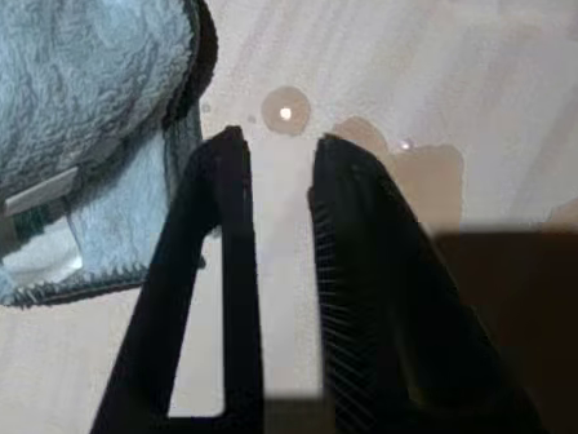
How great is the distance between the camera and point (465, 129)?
0.816 feet

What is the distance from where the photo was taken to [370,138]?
0.817 ft

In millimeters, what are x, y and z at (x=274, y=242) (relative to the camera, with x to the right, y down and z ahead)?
(-5, 7, 249)

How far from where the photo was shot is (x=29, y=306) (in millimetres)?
253

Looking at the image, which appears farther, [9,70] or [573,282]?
[573,282]

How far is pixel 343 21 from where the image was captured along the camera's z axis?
25.0 cm

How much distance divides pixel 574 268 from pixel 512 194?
0.088 feet

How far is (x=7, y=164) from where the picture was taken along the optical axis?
7.81 inches

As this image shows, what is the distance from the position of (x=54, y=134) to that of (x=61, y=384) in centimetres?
9.3

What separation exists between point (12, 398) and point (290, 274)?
9.8 centimetres

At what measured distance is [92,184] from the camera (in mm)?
228

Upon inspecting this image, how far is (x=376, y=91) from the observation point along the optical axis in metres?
0.251

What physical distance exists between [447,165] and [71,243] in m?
0.110

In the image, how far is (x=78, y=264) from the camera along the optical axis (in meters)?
0.228

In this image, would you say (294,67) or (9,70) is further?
(294,67)

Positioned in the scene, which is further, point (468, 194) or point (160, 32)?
point (468, 194)

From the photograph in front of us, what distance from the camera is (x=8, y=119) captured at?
0.642 ft

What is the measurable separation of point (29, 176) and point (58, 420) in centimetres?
9.3

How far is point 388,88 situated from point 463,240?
0.163 ft

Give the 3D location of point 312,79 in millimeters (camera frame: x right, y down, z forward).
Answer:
(6, -41, 251)

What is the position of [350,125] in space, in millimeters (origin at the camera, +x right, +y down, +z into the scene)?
(17, -27, 249)
